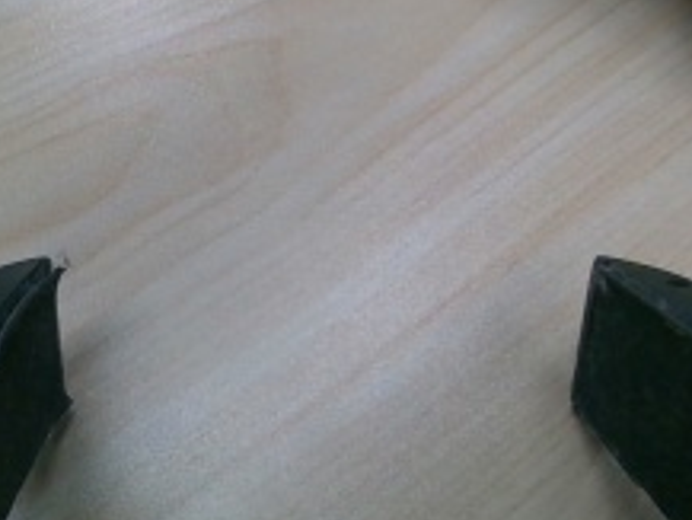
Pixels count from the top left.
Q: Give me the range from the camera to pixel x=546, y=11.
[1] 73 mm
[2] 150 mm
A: [2] 150 mm
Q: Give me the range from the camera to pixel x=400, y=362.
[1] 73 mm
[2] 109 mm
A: [2] 109 mm
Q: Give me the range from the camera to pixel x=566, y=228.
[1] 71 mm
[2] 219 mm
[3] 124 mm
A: [3] 124 mm
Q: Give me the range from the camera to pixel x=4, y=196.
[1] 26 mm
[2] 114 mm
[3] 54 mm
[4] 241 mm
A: [2] 114 mm
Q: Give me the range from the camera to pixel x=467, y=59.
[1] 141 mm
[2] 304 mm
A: [1] 141 mm
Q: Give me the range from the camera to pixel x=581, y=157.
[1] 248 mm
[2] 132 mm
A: [2] 132 mm
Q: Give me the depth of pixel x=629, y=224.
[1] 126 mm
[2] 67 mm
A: [1] 126 mm
